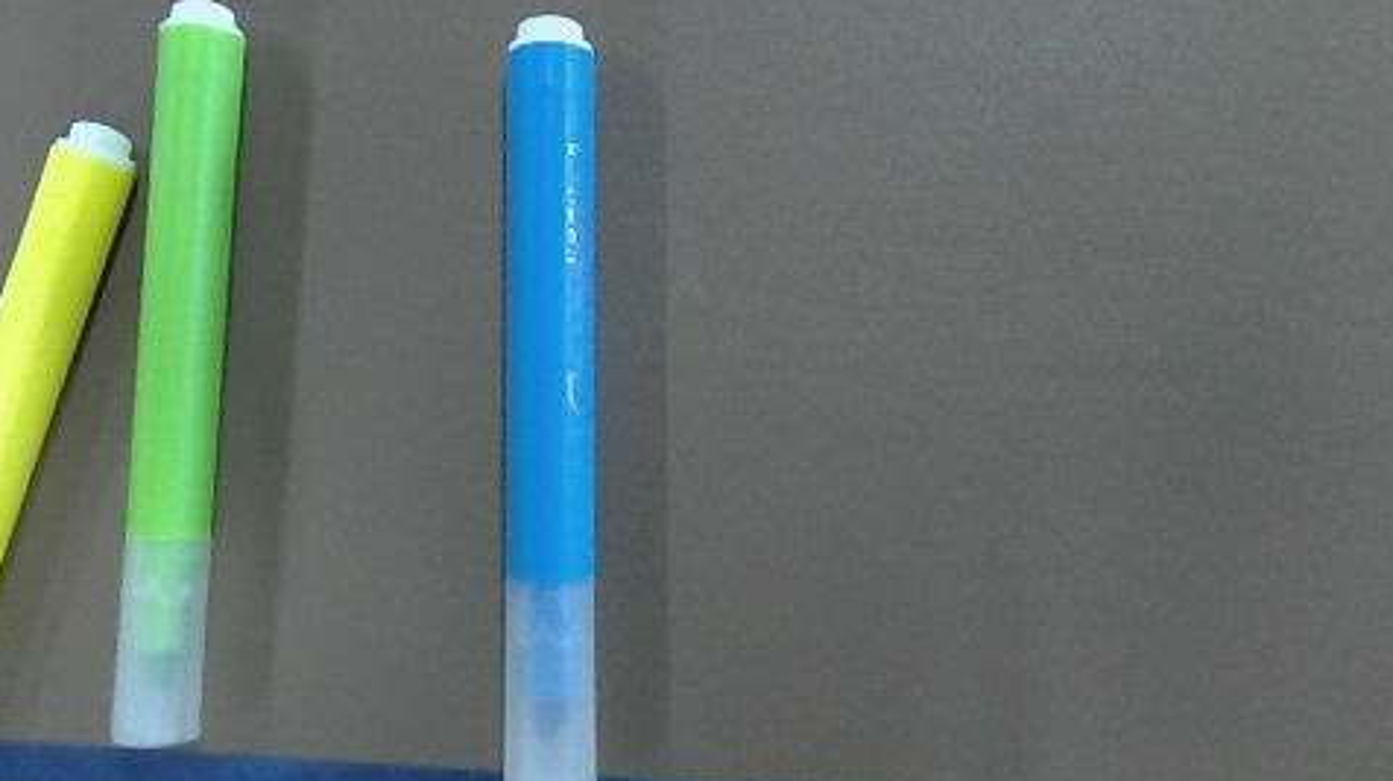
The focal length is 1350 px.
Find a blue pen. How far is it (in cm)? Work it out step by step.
Location: (548, 750)
Edge pixels: (507, 409), (595, 409)
Span in pixels = 595 - 507 = 88 px
Physical span ≈ 1.5 cm
Distance = focal length × physical span / span in pixels = 1350 × 1.5 / 88 = 23.0 cm
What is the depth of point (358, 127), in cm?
25.3
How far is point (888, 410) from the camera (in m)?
0.233
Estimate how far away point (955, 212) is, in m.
0.236
